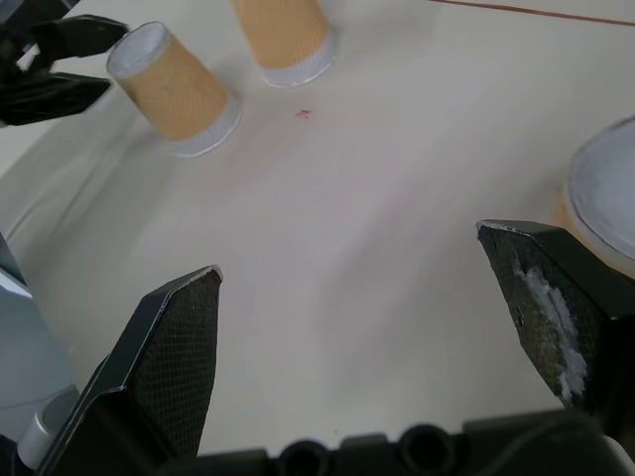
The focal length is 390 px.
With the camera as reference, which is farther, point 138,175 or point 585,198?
point 138,175

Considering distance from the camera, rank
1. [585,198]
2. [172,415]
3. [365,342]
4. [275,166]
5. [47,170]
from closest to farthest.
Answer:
[172,415] → [585,198] → [365,342] → [275,166] → [47,170]

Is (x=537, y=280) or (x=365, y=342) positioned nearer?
(x=537, y=280)

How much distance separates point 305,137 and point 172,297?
0.229 m

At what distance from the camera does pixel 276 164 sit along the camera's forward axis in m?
0.283

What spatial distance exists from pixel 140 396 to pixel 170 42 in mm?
273

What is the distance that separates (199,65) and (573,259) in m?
0.292

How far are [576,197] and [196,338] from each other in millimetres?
127

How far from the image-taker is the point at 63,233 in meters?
0.321

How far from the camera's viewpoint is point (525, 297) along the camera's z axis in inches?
3.18

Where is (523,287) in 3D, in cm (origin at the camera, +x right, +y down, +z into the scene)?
(4.4, 1.0, 8.1)

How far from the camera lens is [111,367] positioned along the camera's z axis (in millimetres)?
63

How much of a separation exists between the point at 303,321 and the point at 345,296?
2.7 centimetres

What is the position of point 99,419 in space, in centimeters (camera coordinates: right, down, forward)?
(-3.2, 2.8, 5.8)

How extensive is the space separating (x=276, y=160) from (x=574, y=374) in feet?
0.798

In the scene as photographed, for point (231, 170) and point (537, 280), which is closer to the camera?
point (537, 280)

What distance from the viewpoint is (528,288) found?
79 millimetres

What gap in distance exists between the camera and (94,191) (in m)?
0.334

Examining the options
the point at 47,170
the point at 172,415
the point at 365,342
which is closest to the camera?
the point at 172,415

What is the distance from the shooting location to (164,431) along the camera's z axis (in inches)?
2.57

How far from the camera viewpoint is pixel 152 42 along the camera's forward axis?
0.871 ft

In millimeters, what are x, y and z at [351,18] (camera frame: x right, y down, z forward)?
(35, -194, 341)

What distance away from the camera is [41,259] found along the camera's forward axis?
0.314 metres
